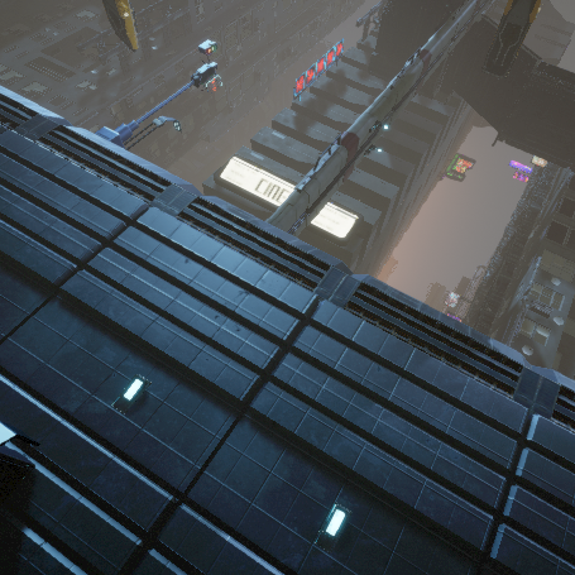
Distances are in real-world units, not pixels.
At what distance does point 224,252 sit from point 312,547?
7788mm

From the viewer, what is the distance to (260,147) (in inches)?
1297

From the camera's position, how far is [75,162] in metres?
14.2

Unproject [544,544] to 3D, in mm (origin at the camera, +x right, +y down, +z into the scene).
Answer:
(5420, 5417, 7783)

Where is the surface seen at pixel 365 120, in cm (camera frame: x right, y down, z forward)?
(379, -787, 1997)

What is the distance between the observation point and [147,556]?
7.53m

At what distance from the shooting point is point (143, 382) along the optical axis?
963 cm

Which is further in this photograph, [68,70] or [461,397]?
[68,70]

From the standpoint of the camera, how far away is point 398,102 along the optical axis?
22562mm

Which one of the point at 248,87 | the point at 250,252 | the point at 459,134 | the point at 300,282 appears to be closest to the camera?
the point at 300,282

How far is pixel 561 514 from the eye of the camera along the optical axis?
8.01 meters

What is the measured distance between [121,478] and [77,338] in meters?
3.83

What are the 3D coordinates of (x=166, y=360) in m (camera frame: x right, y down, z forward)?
(-2.99, 1.85, 10.07)

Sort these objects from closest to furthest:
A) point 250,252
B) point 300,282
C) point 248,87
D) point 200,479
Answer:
point 200,479 < point 300,282 < point 250,252 < point 248,87

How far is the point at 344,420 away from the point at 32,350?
25.5 ft

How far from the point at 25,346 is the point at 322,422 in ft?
24.6

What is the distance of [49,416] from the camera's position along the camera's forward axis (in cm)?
903

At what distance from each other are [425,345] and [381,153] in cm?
2511

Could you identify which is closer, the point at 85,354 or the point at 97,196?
the point at 85,354

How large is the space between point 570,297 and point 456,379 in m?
20.5

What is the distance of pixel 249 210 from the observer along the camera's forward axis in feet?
95.5

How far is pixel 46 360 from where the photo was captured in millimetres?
9997

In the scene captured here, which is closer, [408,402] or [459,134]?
[408,402]
